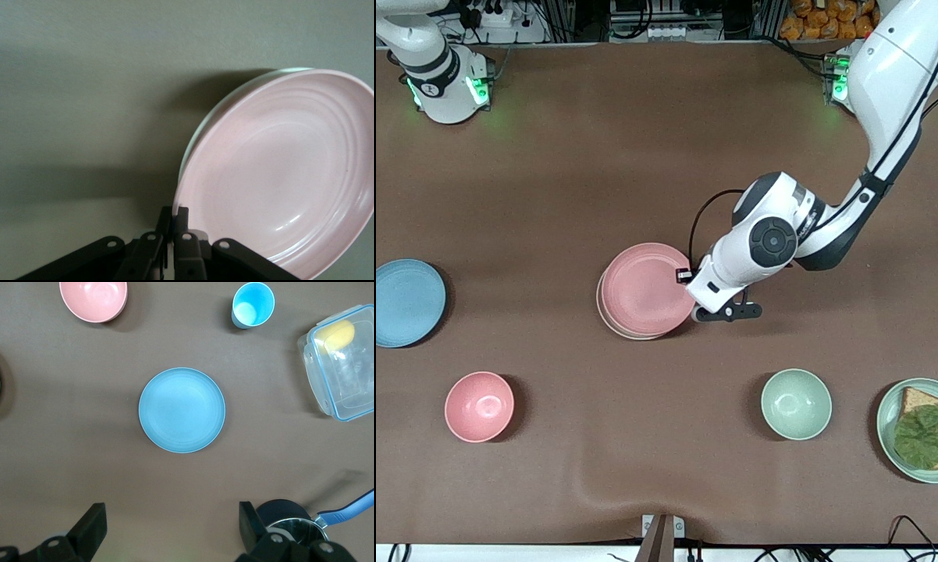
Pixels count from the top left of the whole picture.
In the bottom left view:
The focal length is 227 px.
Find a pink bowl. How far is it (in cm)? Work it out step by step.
Pixel: (94, 299)
Edges: (64, 302), (125, 302)
Size in pixels = 125 - 64 = 61 px
True size ≈ 12.4 cm
Distance from the camera = focal length · true size / size in pixels = 227 · 12.4 / 61 = 46.1 cm
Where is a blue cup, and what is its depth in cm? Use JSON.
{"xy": [252, 304], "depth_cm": 47.9}
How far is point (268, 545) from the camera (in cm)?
9.9
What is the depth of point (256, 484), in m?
0.575
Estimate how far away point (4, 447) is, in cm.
57.2
